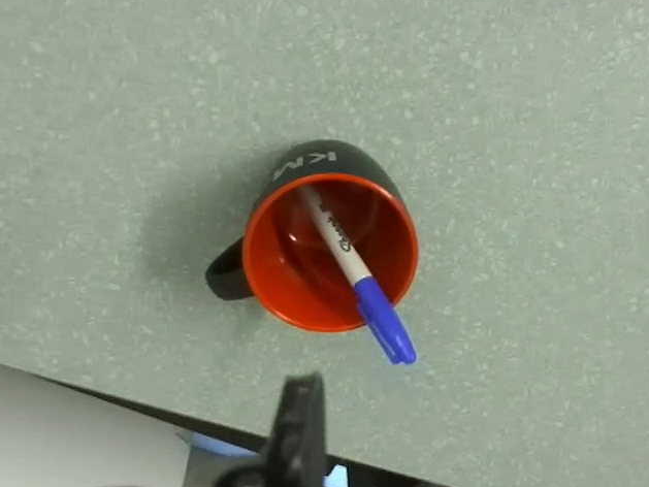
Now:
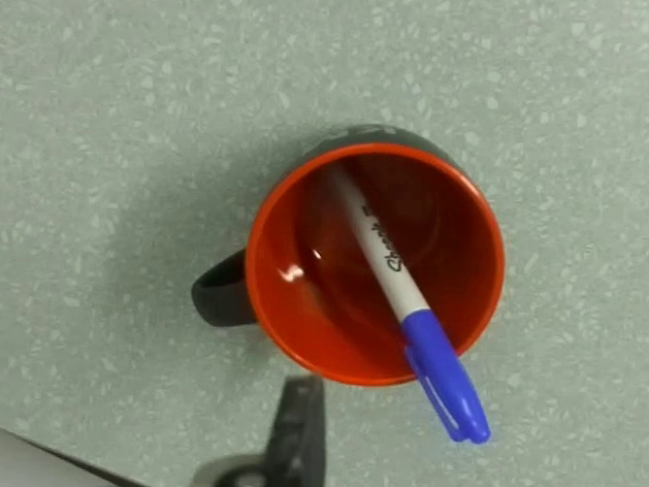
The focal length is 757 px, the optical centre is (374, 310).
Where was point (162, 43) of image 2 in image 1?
[161, 95]
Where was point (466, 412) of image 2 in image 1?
[400, 344]
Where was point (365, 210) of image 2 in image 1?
[322, 208]
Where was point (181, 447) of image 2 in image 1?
[206, 383]
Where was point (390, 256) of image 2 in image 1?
[342, 240]
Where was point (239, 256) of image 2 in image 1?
[237, 248]
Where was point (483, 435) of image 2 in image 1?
[412, 359]
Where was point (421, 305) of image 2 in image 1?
[365, 273]
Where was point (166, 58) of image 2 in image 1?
[165, 105]
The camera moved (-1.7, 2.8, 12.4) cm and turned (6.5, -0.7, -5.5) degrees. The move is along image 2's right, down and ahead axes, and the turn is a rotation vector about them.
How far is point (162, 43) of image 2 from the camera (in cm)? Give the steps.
In image 1: (161, 95)
Lens distortion: small
With the camera's turn undone = (161, 95) rotated by (-6.5, 0.7, 5.5) degrees = (193, 167)
Parallax in y = 167 - 43 = 124 px
Pixels from centre = 167 - 310 = -143 px
Depth = (focal length * move down - pixels from centre * move ahead) / parallax = (757 * 2.8 - (-143) * 12.4) / 124 = (2119.6 - (-1773.2)) / 124 = 3892.8 / 124 = 31.4 cm
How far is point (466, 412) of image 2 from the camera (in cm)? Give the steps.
In image 1: (400, 344)
Lens distortion: small
With the camera's turn undone = (400, 344) rotated by (-6.5, 0.7, 5.5) degrees = (402, 434)
Parallax in x = 402 - 466 = -64 px
Pixels from centre = 402 - 374 = 28 px
Depth = (focal length * move right - pixels from centre * move ahead) / parallax = (757 * (-1.7) - 28 * 12.4) / (-64) = (-1286.9 - 347.2) / (-64) = -1634.1 / (-64) = 25.5 cm
